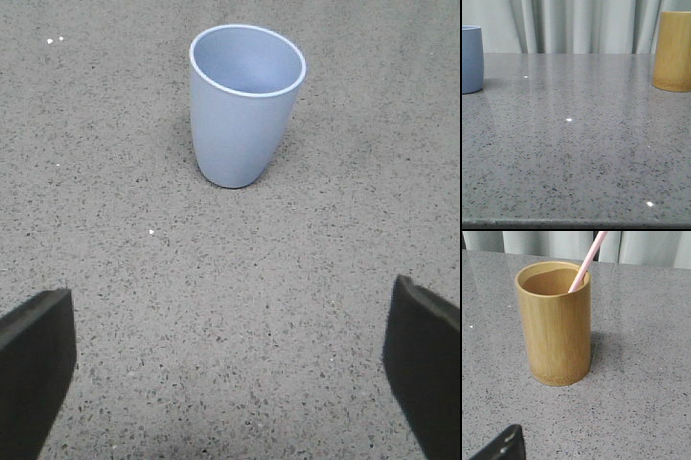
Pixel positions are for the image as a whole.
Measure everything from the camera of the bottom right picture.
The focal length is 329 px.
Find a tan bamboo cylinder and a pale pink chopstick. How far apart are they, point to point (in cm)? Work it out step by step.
Tan bamboo cylinder: pixel (556, 323), depth ≈ 34.3 cm
Pale pink chopstick: pixel (596, 244), depth ≈ 35.4 cm
Difference in the image plane ≈ 9.5 cm
Depth difference = 35.4 - 34.3 = 1.1 cm
Total distance = √(difference in the image plane² + depth difference²) = √(9.5² + 1.1²) = 9.6 cm
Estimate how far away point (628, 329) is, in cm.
51.3
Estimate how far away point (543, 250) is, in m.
0.72
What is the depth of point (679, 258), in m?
0.71
